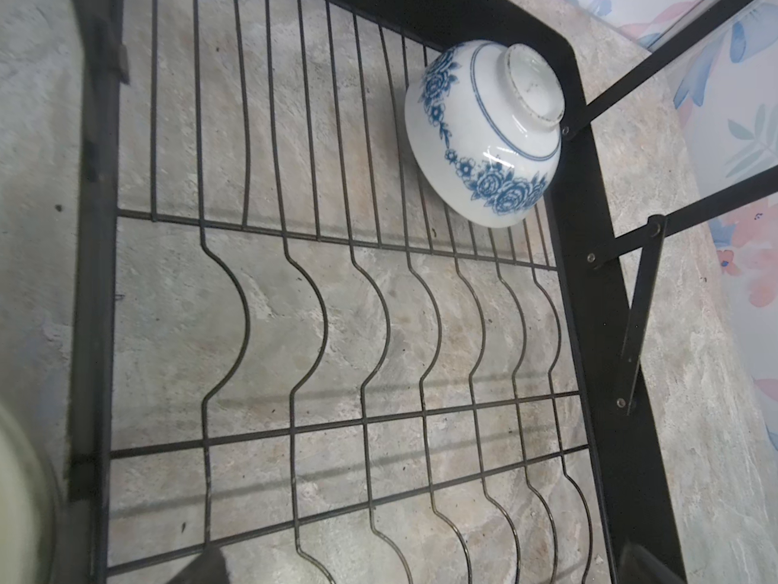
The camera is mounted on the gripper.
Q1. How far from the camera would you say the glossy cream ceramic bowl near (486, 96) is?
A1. 22.5 centimeters

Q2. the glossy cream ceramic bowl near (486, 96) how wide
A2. 9.7 centimeters

